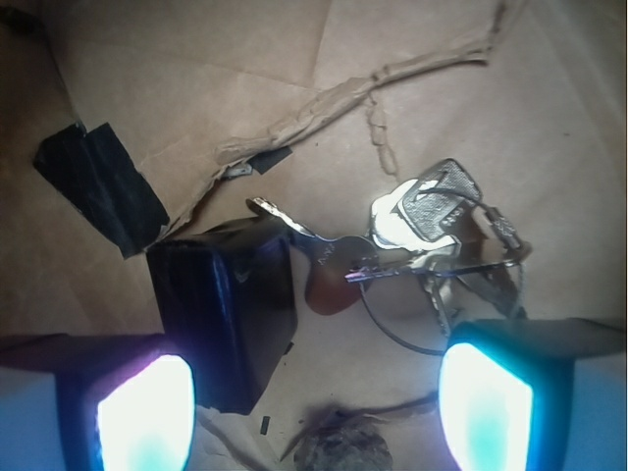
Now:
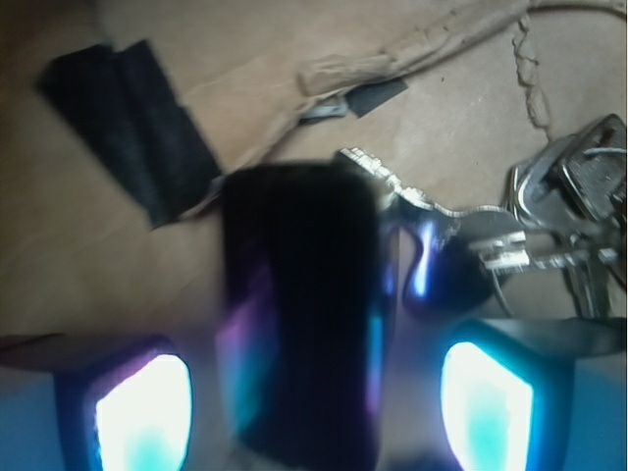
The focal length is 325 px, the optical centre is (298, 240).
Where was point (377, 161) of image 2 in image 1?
[274, 206]
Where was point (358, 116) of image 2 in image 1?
[260, 173]
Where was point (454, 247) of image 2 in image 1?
[332, 263]
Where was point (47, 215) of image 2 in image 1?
[51, 259]
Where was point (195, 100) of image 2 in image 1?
[146, 167]
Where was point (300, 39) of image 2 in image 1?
[215, 120]
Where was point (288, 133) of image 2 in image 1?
[212, 190]
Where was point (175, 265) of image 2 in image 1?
[143, 283]
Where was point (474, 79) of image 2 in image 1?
[339, 143]
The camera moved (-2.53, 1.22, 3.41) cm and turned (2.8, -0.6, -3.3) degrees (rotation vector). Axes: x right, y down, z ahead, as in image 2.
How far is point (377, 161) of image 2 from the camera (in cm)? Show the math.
Same point in image 1: (274, 206)
Lens distortion: small
With the camera's turn undone = (274, 206) rotated by (-2.8, 0.6, 3.3) degrees = (279, 221)
Shift in x = 279 − 377 = -98 px
Pixels from centre = 279 − 298 = -19 px
Depth = (focal length × move right − pixels from centre × move ahead) / shift = (325 × (-2.53) − (-19) × 3.41) / (-98) = (-822.25 − (-64.79)) / (-98) = -757.46 / (-98) = 7.7 cm
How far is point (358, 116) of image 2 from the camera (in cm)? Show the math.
Same point in image 1: (260, 173)
Lens distortion: small
With the camera's turn undone = (260, 173) rotated by (-2.8, 0.6, 3.3) degrees = (267, 188)
Shift in x = 267 − 358 = -91 px
Pixels from centre = 267 − 298 = -31 px
Depth = (focal length × move right − pixels from centre × move ahead) / shift = (325 × (-2.53) − (-31) × 3.41) / (-91) = (-822.25 − (-105.71)) / (-91) = -716.54 / (-91) = 7.9 cm
